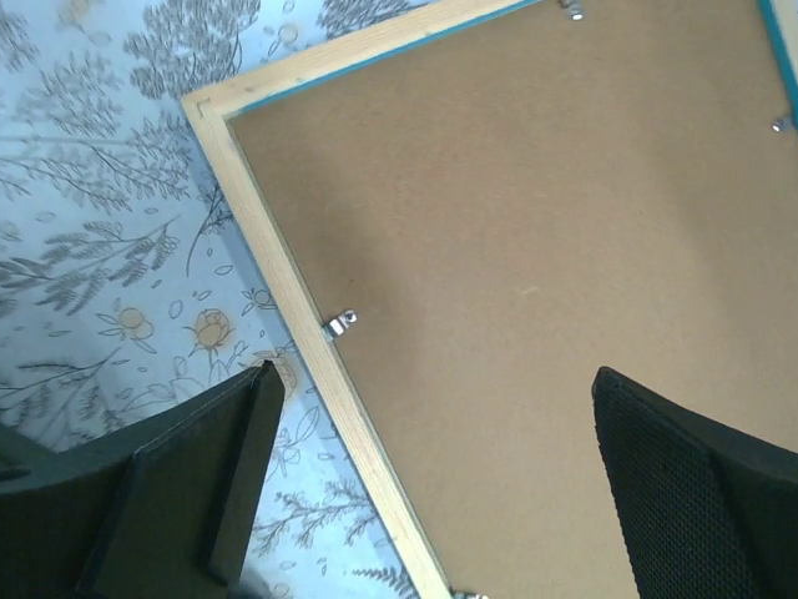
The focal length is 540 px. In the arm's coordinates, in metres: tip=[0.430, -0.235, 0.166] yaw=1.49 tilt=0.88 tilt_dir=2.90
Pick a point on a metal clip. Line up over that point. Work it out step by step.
Metal clip: at (339, 323)
Going straight down, the gripper lands at: (387, 338)
Gap right in the image ≈ -0.025 m
Gap up in the image ≈ 0.008 m
Image right, in the arm's axes = (cos(yaw), sin(yaw)) = (cos(1.49), sin(1.49)) = (0.081, 0.997)
Image up, in the arm's axes = (-sin(yaw), cos(yaw)) = (-0.997, 0.081)
Move = gap right × image right + gap up × image up = -0.025 × (0.081, 0.997) + 0.008 × (-0.997, 0.081) = (-0.010, -0.024) m
New position = tip + move = (0.430, -0.235) + (-0.010, -0.024) = (0.420, -0.259) m
Distance to move = √((-0.010)² + (-0.024)²) = 0.026 m
Lined up before the move (within 0.02 m)? 0.026 ≥ 0.02, so no
